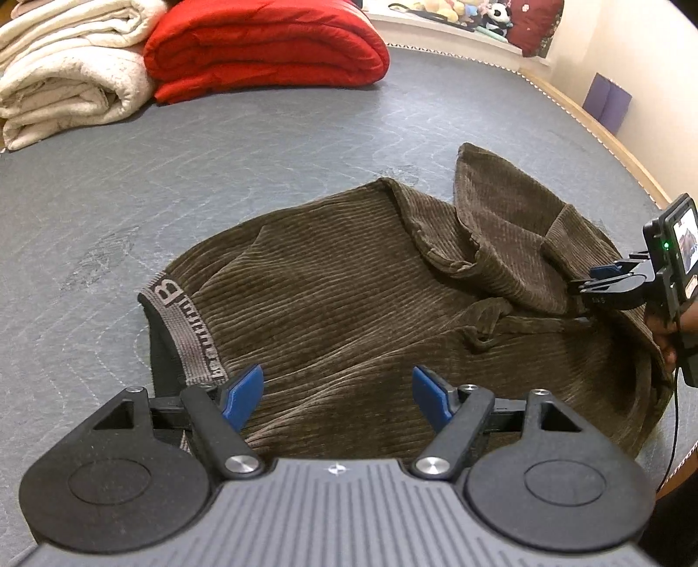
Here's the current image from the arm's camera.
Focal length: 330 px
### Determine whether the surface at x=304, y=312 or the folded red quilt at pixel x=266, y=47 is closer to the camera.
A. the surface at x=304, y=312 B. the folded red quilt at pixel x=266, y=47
A

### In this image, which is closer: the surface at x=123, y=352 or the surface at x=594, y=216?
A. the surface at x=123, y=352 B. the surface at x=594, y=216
A

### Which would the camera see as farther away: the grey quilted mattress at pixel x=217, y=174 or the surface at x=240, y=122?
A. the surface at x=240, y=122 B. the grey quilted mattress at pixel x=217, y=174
A

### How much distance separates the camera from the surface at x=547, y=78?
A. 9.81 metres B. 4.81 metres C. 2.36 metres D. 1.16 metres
D

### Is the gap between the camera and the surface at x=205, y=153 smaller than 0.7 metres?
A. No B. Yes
B

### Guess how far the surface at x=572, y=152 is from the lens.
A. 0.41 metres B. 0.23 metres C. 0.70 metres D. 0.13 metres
C

